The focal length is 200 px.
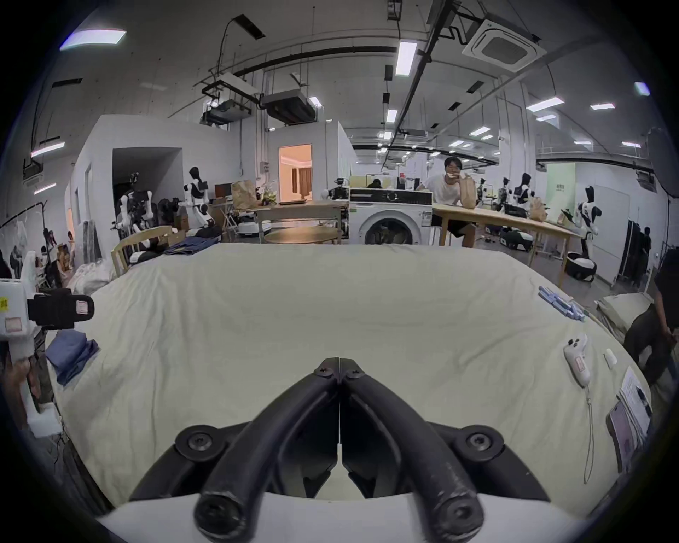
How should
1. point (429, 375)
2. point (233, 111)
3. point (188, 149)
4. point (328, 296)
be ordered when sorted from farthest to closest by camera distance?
point (233, 111) → point (188, 149) → point (328, 296) → point (429, 375)

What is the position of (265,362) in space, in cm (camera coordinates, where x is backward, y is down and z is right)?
(-29.7, 15.0, -12.3)

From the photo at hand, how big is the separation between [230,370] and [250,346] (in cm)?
6.4

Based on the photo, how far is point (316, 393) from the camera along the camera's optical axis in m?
0.073

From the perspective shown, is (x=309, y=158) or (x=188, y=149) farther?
(x=309, y=158)

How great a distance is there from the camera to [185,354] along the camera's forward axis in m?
0.285

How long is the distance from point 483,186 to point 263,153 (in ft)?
22.914

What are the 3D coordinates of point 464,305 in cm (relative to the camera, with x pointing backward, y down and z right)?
(-43.7, 8.4, 31.2)

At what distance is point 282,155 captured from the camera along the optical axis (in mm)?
5757

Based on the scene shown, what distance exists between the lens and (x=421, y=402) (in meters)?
0.223

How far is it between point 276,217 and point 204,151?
4707 millimetres

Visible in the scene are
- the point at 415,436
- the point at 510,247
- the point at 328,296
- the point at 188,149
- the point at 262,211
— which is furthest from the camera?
the point at 188,149

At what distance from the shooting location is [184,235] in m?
2.606

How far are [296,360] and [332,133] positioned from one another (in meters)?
6.527

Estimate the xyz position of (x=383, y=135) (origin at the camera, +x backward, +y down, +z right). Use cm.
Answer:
(-616.1, -500.0, 160.1)

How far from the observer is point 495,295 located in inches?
18.54

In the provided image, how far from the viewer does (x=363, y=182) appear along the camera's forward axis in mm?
6587

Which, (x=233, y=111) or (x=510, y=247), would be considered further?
(x=233, y=111)

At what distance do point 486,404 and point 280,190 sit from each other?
6.742m

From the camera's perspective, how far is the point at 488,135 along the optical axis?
4512 millimetres

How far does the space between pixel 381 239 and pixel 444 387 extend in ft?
4.159

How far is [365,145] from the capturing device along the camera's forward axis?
6.423 meters

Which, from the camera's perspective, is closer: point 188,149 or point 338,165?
point 188,149
